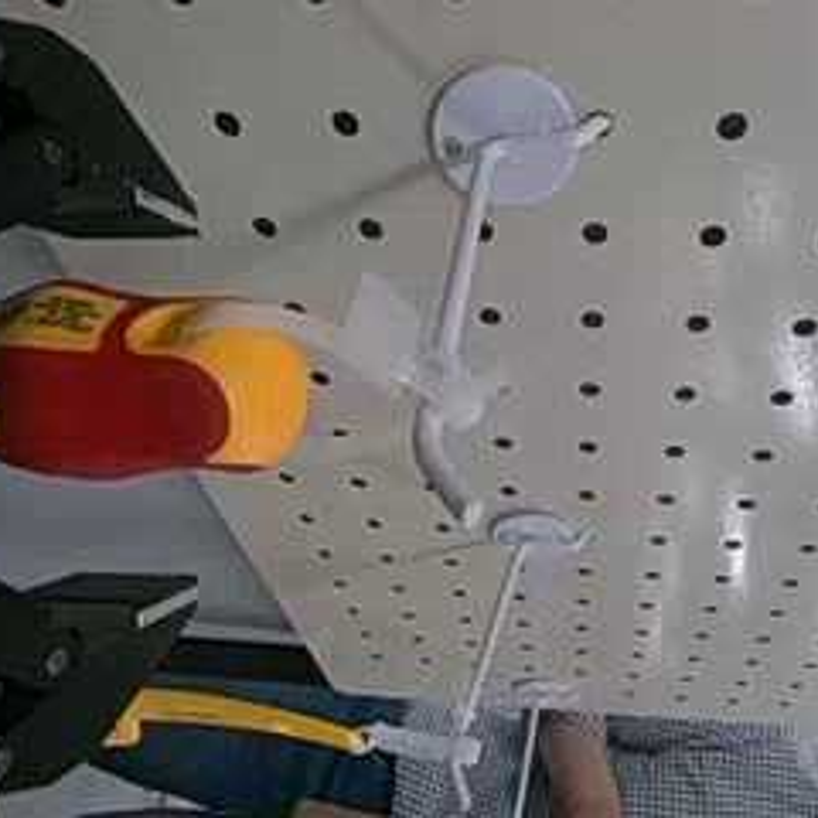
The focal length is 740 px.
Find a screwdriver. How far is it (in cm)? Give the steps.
Pixel: (63, 380)
Opposite edges: (90, 479), (111, 289)
Apparent span = sqrt((111 - 90)^2 + (479 - 289)^2) = 191 px
Real span ≈ 2.9 cm
Distance from the camera = focal length * real span / apparent span = 740 * 2.9 / 191 = 11.2 cm
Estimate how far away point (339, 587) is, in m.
0.36
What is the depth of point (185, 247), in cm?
20.3
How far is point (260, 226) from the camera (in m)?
0.20
